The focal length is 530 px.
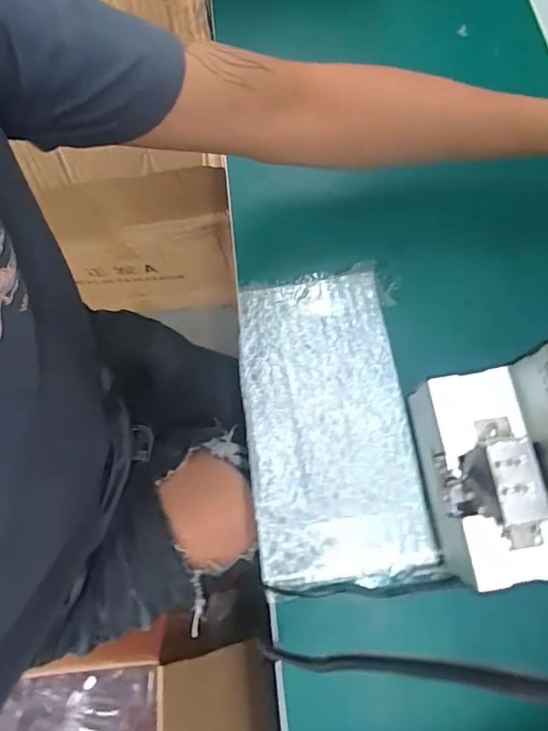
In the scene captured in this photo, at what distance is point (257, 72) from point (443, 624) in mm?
412

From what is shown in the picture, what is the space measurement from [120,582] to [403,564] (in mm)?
270

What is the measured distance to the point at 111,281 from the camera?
1044 millimetres

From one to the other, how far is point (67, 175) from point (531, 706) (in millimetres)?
569

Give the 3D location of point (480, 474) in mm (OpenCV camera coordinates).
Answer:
(125, 62, 328)

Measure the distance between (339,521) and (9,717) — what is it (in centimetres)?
63.2

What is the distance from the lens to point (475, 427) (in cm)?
33.9

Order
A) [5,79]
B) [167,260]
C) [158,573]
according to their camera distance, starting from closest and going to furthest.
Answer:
[5,79]
[158,573]
[167,260]

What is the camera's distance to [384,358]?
428 millimetres

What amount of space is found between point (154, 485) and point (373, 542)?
0.763 feet

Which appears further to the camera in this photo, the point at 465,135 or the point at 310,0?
the point at 310,0

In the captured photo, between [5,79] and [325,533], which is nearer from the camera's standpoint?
[5,79]

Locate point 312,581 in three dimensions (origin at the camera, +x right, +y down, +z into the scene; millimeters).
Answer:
(29, 146, 404)

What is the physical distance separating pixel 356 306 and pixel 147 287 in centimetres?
73.6

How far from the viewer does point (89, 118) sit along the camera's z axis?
27.3 cm

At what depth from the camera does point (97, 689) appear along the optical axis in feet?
2.718

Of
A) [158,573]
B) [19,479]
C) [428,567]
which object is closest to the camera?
[19,479]

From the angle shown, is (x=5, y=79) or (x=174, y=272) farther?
(x=174, y=272)

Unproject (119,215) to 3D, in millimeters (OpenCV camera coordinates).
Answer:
(-233, -230, 784)

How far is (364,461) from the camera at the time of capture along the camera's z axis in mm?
415

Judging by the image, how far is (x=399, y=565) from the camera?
0.404 meters

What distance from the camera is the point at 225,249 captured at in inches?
35.56

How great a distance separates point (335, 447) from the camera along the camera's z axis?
0.418 m
